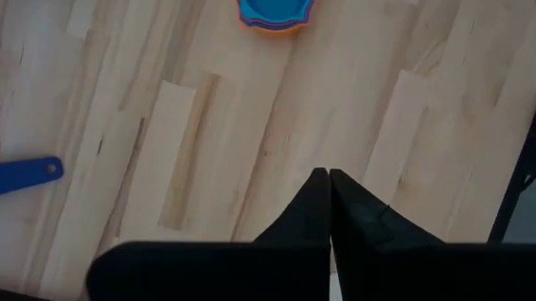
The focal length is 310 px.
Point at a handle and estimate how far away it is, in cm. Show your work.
Position in the image: (24, 173)
Edges: (29, 160), (32, 186)
Size in the image = √((32 − 29)² + (186 − 160)²) = 26 px
Actual size ≈ 3.0 cm
Distance = focal length × actual size ÷ size in the image = 310 × 3.0 ÷ 26 = 35.8 cm
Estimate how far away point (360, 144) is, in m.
0.393
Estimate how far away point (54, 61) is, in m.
0.355
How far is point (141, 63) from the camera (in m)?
0.363
